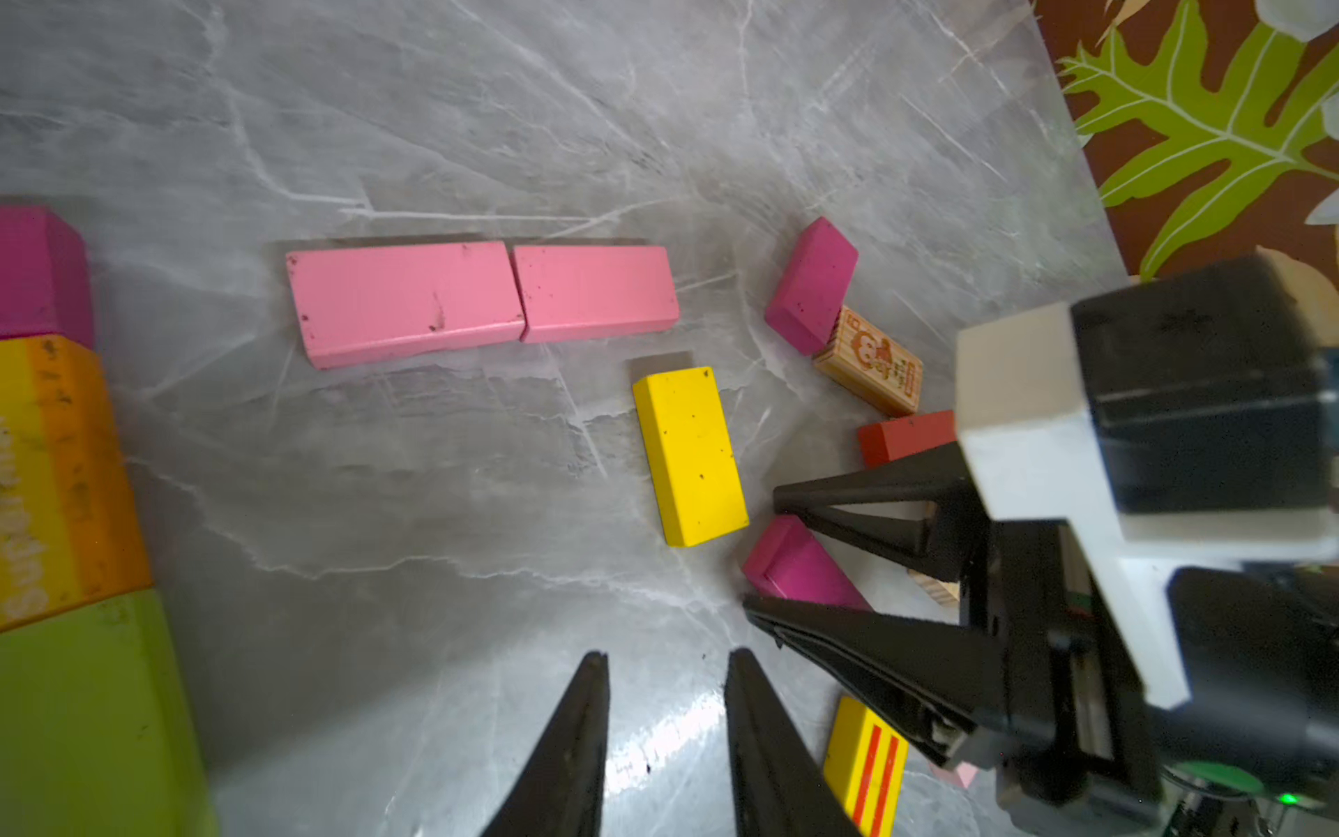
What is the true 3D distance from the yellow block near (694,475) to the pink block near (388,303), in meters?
They're about 0.112 m apart.
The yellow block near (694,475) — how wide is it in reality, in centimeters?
Just about 3.2 cm.
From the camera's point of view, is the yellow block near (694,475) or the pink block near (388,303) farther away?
The yellow block is the more distant one.
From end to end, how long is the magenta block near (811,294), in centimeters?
I'd guess 6.2 cm.
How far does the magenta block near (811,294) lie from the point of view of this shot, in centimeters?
The camera is 22.1 cm from the magenta block near (811,294).
